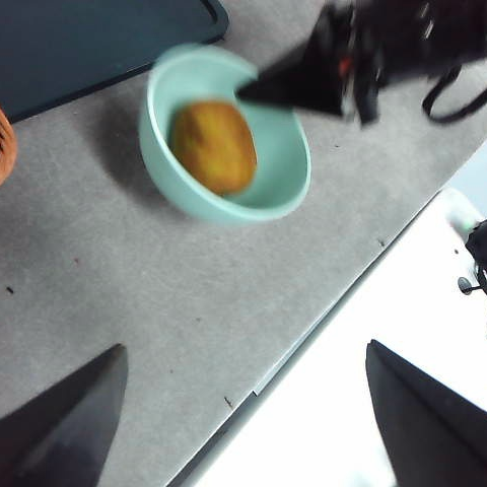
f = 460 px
Relative to the gripper, the yellowish fruit at <212, 146> is on the left.
Depth-wise, along the approach, the yellowish fruit at <212, 146> lies in front of the fingers by 22 centimetres.
The gap from the gripper tips to the bowl at <270, 198> is around 24 centimetres.
